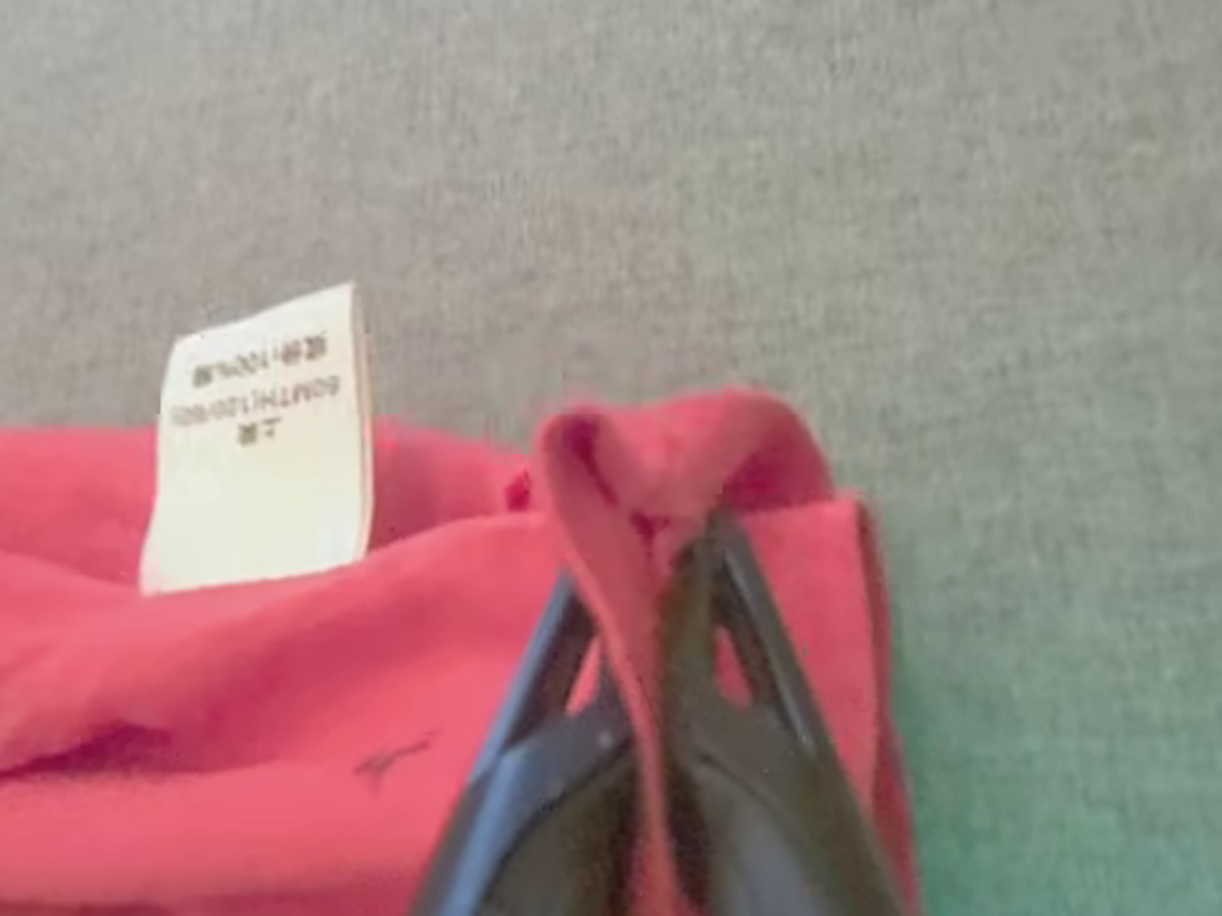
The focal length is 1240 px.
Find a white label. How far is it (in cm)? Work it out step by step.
Position in the image: (259, 437)
Edge pixels: (239, 322), (263, 580)
Size in pixels = √((263 − 239)² + (580 − 322)²) = 259 px
True size ≈ 2.9 cm
Depth = focal length × true size / size in pixels = 1240 × 2.9 / 259 = 13.9 cm
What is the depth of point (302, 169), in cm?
19.7
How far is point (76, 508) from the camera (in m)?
0.163
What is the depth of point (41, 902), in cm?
14.3
